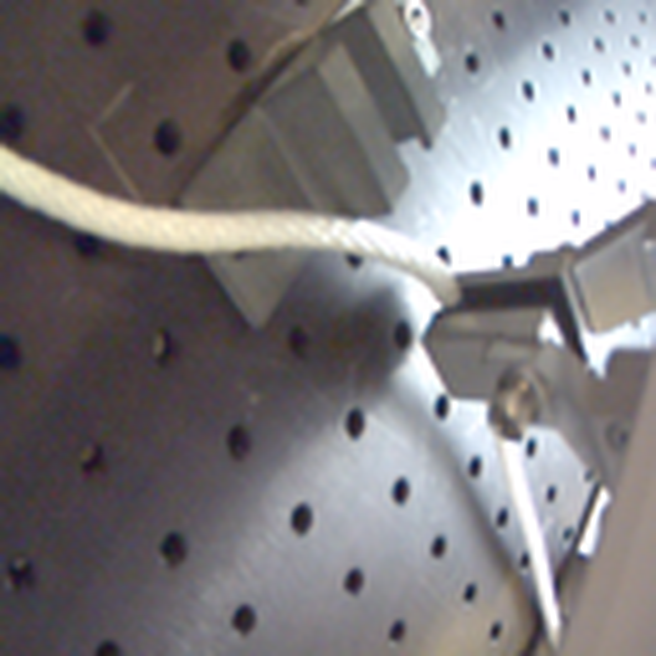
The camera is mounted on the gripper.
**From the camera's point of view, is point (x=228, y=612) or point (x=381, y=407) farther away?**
point (x=381, y=407)

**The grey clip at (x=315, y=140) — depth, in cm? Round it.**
12 cm

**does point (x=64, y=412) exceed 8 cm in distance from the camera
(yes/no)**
yes

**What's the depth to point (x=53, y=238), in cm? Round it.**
10 cm

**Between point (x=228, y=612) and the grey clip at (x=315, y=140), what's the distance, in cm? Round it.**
9 cm

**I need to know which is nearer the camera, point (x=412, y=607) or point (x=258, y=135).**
point (x=258, y=135)

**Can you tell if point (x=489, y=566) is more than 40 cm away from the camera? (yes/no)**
no

